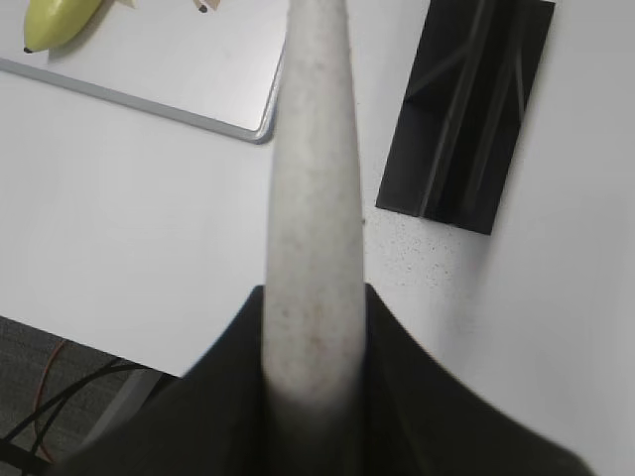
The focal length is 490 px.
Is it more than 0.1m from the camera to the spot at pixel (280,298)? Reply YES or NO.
NO.
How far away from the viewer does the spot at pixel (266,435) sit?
0.086m.
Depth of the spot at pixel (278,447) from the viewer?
0.085m.
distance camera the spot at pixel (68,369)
1.132m.
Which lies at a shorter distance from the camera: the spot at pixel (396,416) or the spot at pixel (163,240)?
The spot at pixel (396,416).
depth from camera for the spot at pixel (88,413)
1.119m.
